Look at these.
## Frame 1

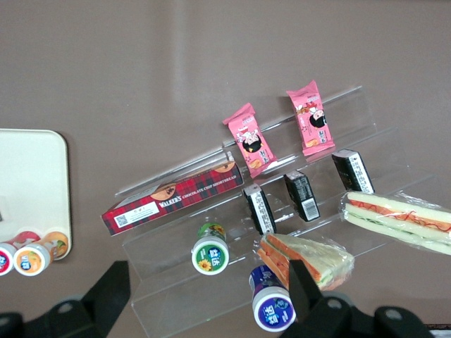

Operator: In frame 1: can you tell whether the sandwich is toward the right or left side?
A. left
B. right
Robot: B.
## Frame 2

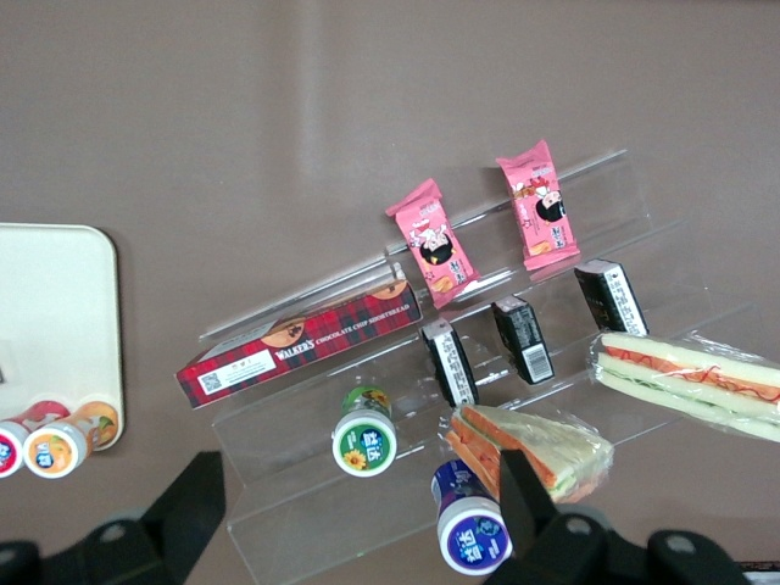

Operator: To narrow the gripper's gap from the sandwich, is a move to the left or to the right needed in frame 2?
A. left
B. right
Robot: B.
